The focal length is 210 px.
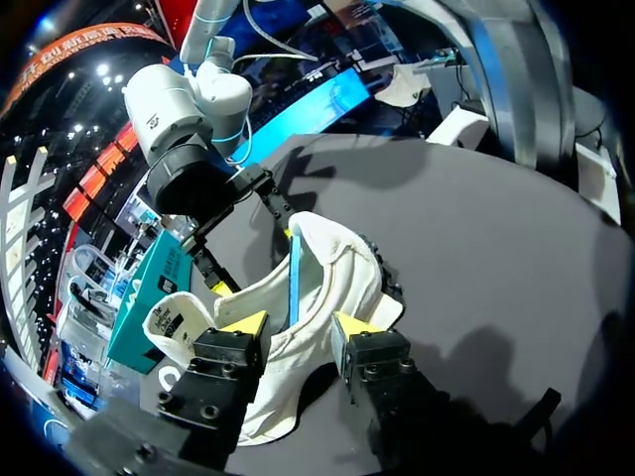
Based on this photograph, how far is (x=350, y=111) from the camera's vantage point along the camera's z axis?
9.073 feet

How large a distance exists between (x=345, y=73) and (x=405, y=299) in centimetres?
340.4

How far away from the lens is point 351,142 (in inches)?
18.58

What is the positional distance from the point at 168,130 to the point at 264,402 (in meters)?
0.28

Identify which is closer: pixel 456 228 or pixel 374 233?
pixel 456 228

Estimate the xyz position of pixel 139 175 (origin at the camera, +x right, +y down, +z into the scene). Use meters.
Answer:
(-5.007, -1.821, 4.412)

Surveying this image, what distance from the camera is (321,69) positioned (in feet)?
9.16

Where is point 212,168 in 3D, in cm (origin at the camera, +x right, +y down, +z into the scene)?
(-8.8, -6.2, 16.7)

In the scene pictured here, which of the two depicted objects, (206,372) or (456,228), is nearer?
(206,372)

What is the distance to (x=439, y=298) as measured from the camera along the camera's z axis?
0.16 meters

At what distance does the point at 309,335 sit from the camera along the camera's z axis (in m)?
0.13

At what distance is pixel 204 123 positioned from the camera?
0.21 m

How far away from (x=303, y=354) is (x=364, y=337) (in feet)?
0.26

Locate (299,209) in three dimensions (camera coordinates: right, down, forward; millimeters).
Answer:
(-23, -55, 413)

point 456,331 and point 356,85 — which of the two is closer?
point 456,331

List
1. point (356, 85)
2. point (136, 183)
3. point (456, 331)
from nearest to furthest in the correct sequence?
point (456, 331), point (356, 85), point (136, 183)

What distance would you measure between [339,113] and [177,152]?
3180 mm

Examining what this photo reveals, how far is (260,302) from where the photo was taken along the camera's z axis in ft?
0.62

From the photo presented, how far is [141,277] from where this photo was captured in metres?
0.60

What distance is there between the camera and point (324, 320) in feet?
0.44

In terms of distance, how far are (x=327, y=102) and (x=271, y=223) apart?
2898 millimetres

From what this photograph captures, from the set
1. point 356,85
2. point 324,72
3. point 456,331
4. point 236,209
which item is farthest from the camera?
point 324,72
